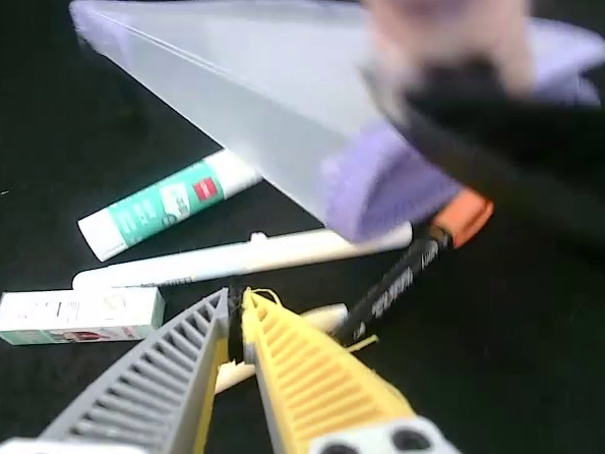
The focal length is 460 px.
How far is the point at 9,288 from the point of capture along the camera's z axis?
0.205 metres

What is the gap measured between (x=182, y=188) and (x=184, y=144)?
0.043 metres

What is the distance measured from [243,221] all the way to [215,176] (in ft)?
0.083

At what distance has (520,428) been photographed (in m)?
0.171

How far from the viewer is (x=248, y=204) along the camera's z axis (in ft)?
0.743

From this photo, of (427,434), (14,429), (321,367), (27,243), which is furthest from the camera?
(27,243)

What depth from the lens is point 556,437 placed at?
0.554 ft

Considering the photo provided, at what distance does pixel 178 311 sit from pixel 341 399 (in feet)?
0.414

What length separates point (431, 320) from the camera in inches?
7.59

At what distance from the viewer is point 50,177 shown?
237 millimetres

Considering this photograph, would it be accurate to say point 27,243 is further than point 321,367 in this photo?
Yes

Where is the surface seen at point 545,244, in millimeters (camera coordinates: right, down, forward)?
(107, 8, 210)

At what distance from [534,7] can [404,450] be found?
0.311 m

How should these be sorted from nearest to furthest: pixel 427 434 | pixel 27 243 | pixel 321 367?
pixel 427 434, pixel 321 367, pixel 27 243

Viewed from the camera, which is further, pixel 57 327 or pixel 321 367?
pixel 57 327

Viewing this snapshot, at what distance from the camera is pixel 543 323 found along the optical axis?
0.631 feet

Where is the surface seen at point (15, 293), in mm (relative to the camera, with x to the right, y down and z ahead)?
(-129, 30, 204)

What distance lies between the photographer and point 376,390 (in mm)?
88

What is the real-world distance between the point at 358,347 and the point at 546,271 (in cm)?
8.9

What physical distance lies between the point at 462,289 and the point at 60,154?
21.4 centimetres

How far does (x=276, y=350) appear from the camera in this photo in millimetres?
103

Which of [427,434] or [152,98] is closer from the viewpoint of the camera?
[427,434]

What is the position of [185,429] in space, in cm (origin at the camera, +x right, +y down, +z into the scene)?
(-2.1, 3.7, 8.5)
